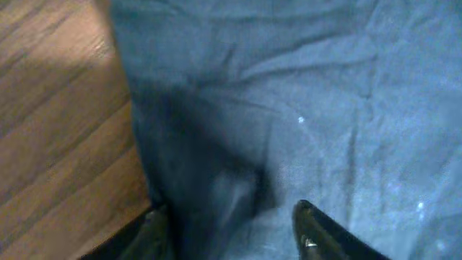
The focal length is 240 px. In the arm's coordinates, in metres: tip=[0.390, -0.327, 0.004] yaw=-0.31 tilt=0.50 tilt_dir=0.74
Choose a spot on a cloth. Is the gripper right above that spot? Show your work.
Cloth: at (297, 92)
Spot straight below the gripper: (225, 206)
Error right in the picture ≈ 0.034 m
Error up in the picture ≈ 0.051 m
Picture right, in the arm's axes = (cos(yaw), sin(yaw)) = (cos(-0.31), sin(-0.31)) = (0.952, -0.305)
Picture up, in the arm's axes = (-sin(yaw), cos(yaw)) = (0.305, 0.952)
Move = error right × picture right + error up × picture up = 0.034 × (0.952, -0.305) + 0.051 × (0.305, 0.952) = (0.048, 0.038) m
Goal = tip + move = (0.390, -0.327) + (0.048, 0.038) = (0.438, -0.289) m
Length of the move = √(0.048² + 0.038²) = 0.061 m
Lined up (within 0.02 m)? 0.061 ≥ 0.02, so no
